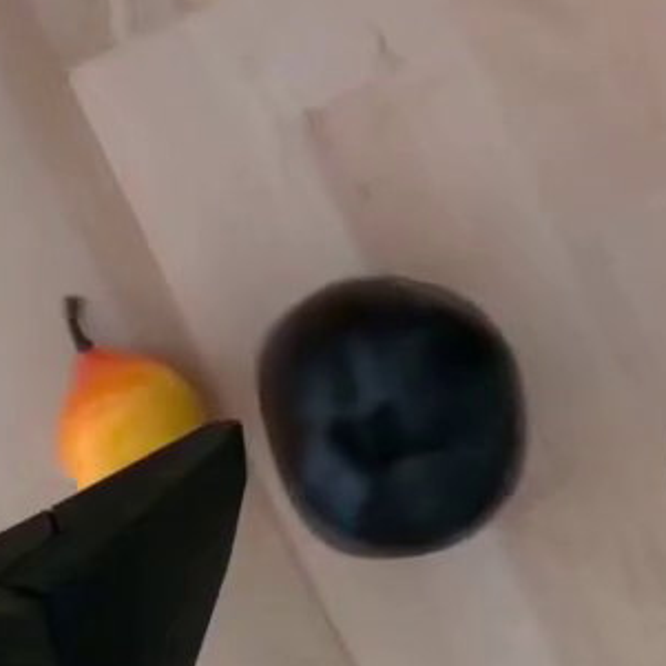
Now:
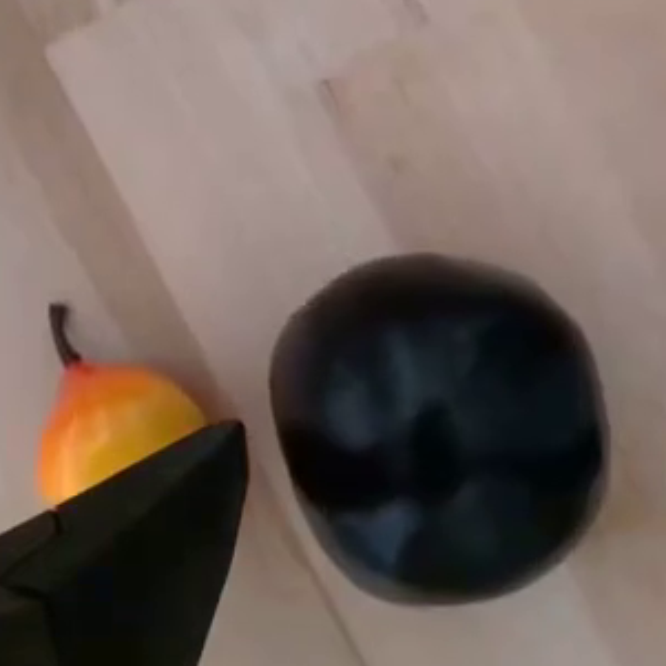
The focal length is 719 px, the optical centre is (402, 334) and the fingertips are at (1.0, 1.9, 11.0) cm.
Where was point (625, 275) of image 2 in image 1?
[552, 292]
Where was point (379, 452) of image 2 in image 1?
[342, 438]
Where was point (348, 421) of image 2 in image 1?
[318, 412]
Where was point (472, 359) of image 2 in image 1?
[418, 367]
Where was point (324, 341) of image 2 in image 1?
[299, 347]
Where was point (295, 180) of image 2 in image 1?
[280, 197]
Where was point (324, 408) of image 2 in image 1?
[299, 401]
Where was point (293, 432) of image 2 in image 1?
[274, 417]
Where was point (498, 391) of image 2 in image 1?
[438, 393]
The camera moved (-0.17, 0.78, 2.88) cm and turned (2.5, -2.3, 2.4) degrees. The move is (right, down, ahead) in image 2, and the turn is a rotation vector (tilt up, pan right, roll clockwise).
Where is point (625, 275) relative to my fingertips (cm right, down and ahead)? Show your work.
Same point in image 1: (552, 292)
Lens distortion: small
Without the rotation = (552, 292) rotated by (-2.5, 2.3, -2.4) degrees = (581, 316)
Parallax in x = 581 − 625 = -44 px
Pixels from centre = 581 − 402 = 179 px
Depth = (focal length × move right − pixels from centre × move ahead) / parallax = (719 × (-0.17) − 179 × 2.88) / (-44) = (-122.23 − 515.52) / (-44) = -637.75 / (-44) = 14.5 cm
Right of the camera = (x − centre x) × depth / focal length = (625 − 402) × 14.5 / 719 = 4.5 cm
Down from the camera = (y − centre y) × depth / focal length = (275 − 334) × 14.5 / 719 = -1.2 cm
From the fingertips = (right, down, depth) − fingertips = (4.5, -1.2, 14.5) − (1.0, 1.9, 11.0) = (3.5, -3.1, 3.5) cm
Between the fingers? no
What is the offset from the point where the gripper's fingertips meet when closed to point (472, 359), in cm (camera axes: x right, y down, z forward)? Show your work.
Same point in image 1: (418, 367)
Lens distortion: small
Without the rotation = (418, 367) rotated by (-2.5, 2.3, -2.4) degrees = (449, 397)
Parallax in y = 397 − 359 = 38 px
Pixels from centre = 397 − 334 = 63 px
Depth = (focal length × move down − pixels from centre × move ahead) / parallax = (719 × 0.78 − 63 × 2.88) / 38 = (560.82 − 181.44) / 38 = 379.38 / 38 = 10.0 cm
Right of the camera = (x − centre x) × depth / focal length = (472 − 402) × 10.0 / 719 = 1.0 cm
Down from the camera = (y − centre y) × depth / focal length = (359 − 334) × 10.0 / 719 = 0.3 cm
From the fingertips = (right, down, depth) − fingertips = (1.0, 0.3, 10.0) − (1.0, 1.9, 11.0) = (0.0, -1.6, -1.0) cm
Between the fingers? maybe
